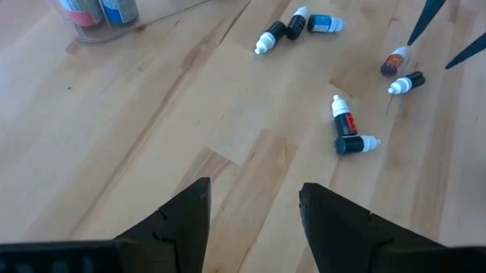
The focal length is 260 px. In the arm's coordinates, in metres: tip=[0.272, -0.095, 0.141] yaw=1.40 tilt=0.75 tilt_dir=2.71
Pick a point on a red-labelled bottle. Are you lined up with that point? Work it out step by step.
Red-labelled bottle: pixel (342, 115)
Going straight down, the gripper lands at: (211, 220)
Gap right in the image ≈ 0.132 m
Gap up in the image ≈ 0.106 m
Image right, in the arm's axes = (cos(yaw), sin(yaw)) = (cos(1.40), sin(1.40)) = (0.170, 0.985)
Image up, in the arm's axes = (-sin(yaw), cos(yaw)) = (-0.985, 0.170)
Move = gap right × image right + gap up × image up = 0.132 × (0.170, 0.985) + 0.106 × (-0.985, 0.170) = (-0.082, 0.148) m
Goal = tip + move = (0.272, -0.095) + (-0.082, 0.148) = (0.190, 0.053) m
Length of the move = √((-0.082)² + 0.148²) = 0.169 m
Lined up (within 0.02 m)? 0.169 ≥ 0.02, so no
